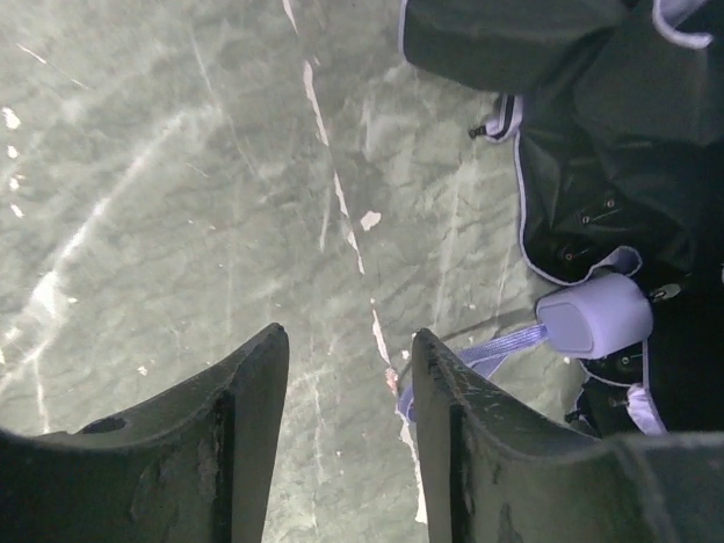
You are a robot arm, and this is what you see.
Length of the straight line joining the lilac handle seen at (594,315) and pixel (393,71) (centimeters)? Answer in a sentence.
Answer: The straight-line distance between the lilac handle seen at (594,315) and pixel (393,71) is 12 cm.
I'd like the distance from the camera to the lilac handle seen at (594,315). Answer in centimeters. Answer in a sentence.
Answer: Seen from the camera, the lilac handle seen at (594,315) lies at a depth of 18 cm.
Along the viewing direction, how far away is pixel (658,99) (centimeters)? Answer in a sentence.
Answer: The distance from the camera to pixel (658,99) is 13 cm.
